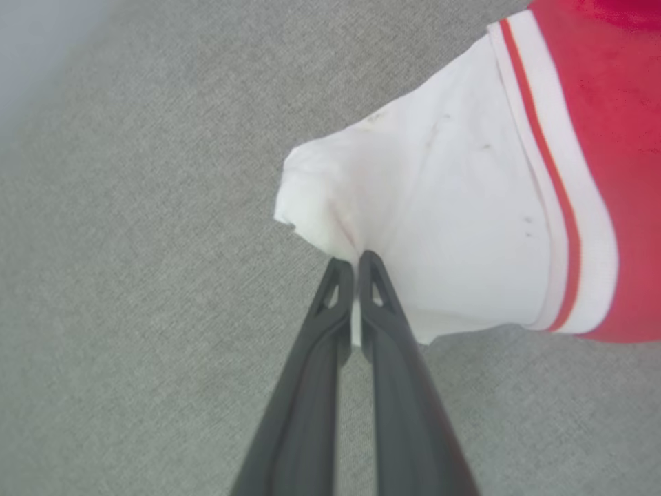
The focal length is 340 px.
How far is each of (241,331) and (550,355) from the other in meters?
0.155

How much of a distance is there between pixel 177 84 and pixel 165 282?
120mm

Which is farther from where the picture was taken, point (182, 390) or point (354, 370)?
point (182, 390)

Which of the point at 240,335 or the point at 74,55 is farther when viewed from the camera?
the point at 74,55

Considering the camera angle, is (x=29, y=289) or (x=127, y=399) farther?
(x=29, y=289)

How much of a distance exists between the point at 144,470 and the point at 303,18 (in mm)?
272

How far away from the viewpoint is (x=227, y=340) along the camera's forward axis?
18.8 cm

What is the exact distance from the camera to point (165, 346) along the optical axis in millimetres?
199

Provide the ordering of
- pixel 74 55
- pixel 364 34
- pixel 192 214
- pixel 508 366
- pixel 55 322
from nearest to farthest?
pixel 508 366
pixel 364 34
pixel 192 214
pixel 55 322
pixel 74 55

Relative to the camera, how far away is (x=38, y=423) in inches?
8.85

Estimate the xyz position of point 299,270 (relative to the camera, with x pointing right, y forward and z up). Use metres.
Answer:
(-0.016, 0.179, -0.012)

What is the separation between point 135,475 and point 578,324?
24.7 cm

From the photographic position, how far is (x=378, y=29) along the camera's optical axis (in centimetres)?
17.7

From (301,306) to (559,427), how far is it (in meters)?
0.138

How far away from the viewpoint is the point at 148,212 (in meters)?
0.209

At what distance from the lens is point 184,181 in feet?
0.668

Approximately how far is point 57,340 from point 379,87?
245 millimetres

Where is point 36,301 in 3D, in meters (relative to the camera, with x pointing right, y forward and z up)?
(-0.187, 0.232, -0.034)

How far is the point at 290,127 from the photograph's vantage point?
0.611ft

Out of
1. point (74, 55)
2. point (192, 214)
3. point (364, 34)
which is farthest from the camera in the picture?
point (74, 55)

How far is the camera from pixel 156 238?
20.6 centimetres

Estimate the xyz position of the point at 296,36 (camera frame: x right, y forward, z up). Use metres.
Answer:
(-0.020, 0.191, 0.121)

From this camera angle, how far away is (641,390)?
139mm
